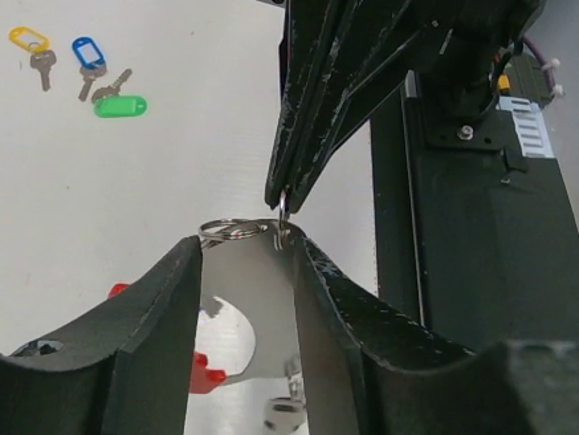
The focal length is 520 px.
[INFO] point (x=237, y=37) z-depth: 52.8 cm
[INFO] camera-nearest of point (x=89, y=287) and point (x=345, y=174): Point (x=89, y=287)
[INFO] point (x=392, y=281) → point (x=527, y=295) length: 10.1 cm
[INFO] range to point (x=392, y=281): 41.6 cm
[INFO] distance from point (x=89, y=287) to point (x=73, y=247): 3.7 cm
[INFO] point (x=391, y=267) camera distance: 42.2 cm
